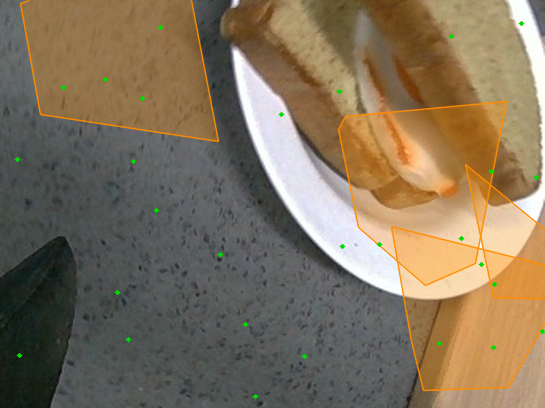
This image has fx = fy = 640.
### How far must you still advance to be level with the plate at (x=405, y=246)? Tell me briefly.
137 mm or so.

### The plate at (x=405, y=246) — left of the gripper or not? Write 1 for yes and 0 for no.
0

